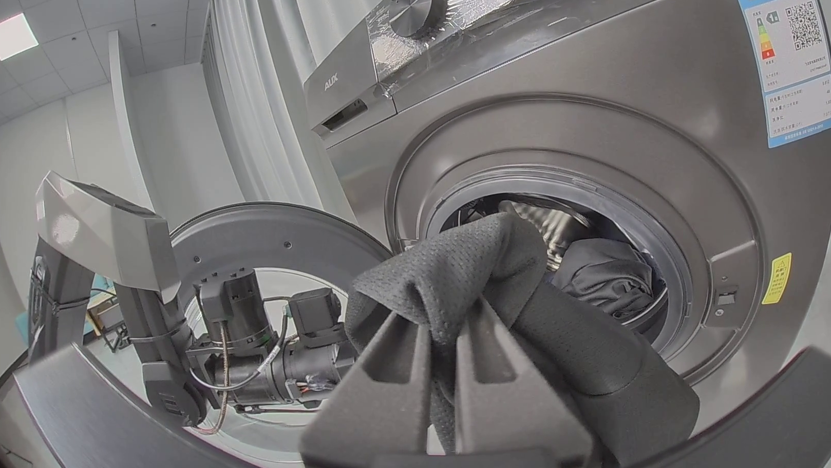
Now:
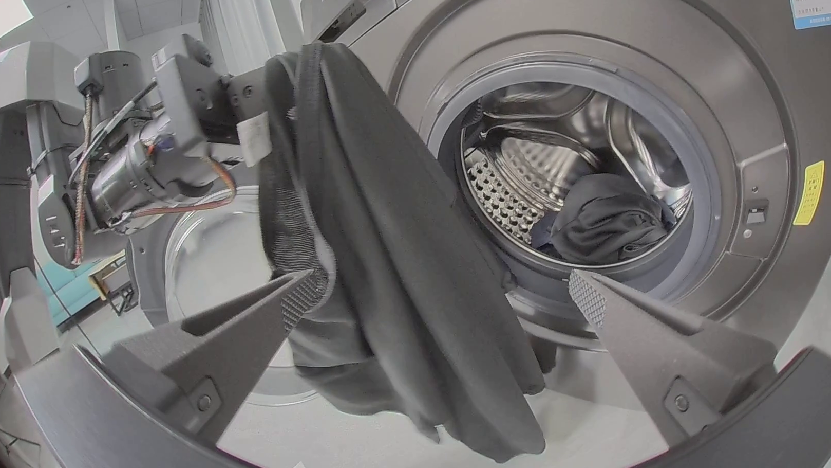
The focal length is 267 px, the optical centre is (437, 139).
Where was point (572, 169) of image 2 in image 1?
[568, 227]
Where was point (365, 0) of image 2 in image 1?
[366, 100]
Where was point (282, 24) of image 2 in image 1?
[282, 79]
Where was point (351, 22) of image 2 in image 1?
[353, 114]
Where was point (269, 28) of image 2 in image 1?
[269, 80]
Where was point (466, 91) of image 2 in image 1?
[461, 192]
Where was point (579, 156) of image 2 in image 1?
[572, 217]
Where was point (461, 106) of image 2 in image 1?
[458, 205]
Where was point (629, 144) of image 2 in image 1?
hidden
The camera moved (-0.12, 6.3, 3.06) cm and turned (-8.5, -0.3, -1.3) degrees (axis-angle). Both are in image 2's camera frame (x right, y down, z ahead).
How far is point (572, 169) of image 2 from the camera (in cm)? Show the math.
In image 1: (568, 227)
Lens distortion: too large to triangulate
Depth by eye ≈ 52.9 cm
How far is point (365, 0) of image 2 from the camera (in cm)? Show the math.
In image 1: (366, 100)
Lens distortion: too large to triangulate
Depth by eye ≈ 28.1 cm
